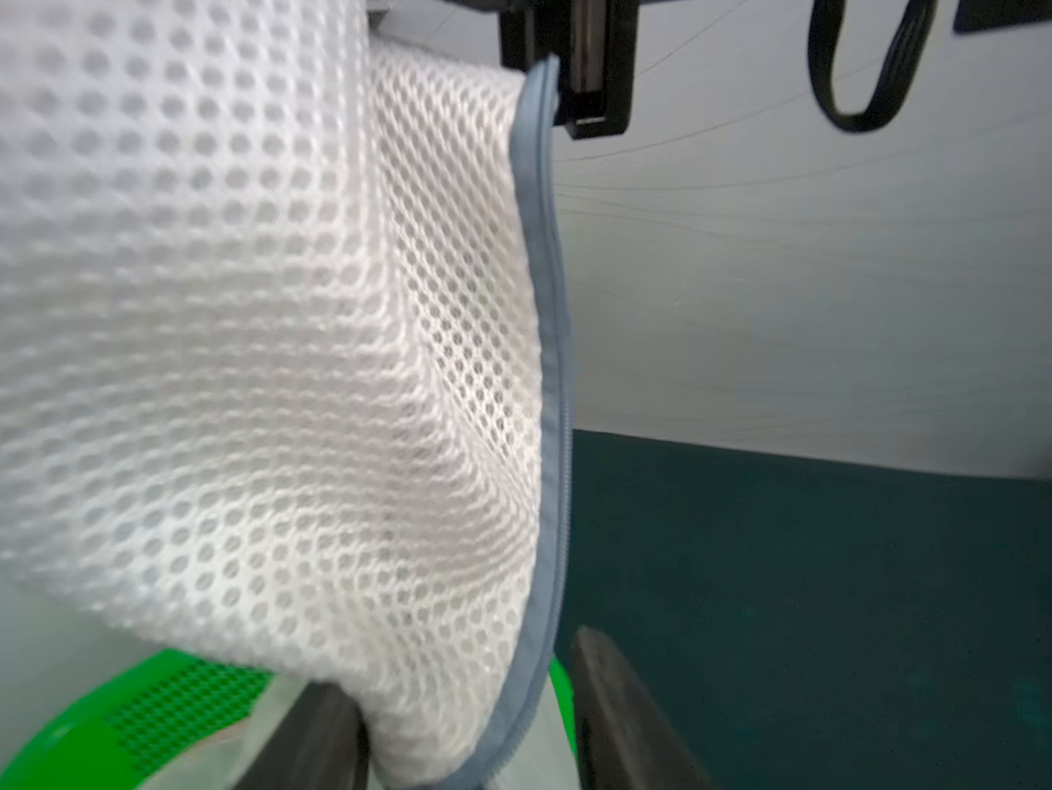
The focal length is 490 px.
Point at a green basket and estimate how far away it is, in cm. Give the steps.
Position in the image: (176, 698)
Edges: (77, 701), (141, 783)
Span in pixels = √((141 − 77)² + (783 − 701)²) = 104 px
True span ≈ 8.0 cm
Distance = focal length × true span ÷ span in pixels = 490 × 8.0 ÷ 104 = 37.7 cm
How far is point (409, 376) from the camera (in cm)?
7.2
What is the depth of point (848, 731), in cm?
31.0
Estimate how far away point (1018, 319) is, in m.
0.417
